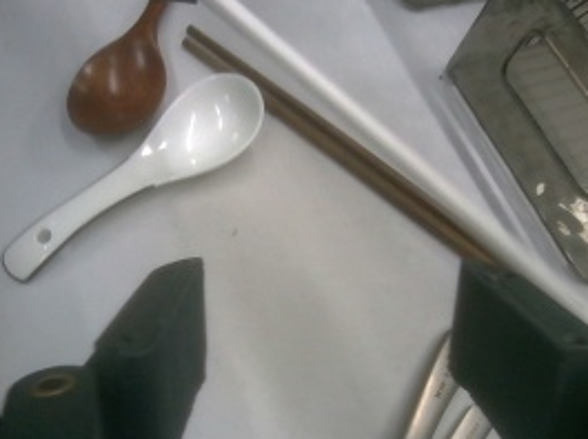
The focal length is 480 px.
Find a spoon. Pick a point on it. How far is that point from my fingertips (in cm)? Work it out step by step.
Where the fingertips would meet: pixel (323, 288), depth ≈ 11.2 cm
Spoon: pixel (118, 87), depth ≈ 22.0 cm
Ahead = object depth - fingertip depth = 22.0 - 11.2 = 10.8 cm
Right of the fingertips ≈ -8.5 cm
Down from the fingertips ≈ -8.6 cm
Total distance = √(ahead² + right² + down²) = √(10.8² + (-8.5)² + (-8.6)²) = 16.2 cm
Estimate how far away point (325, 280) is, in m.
0.222
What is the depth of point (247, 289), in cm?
21.4
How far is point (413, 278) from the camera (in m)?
0.231
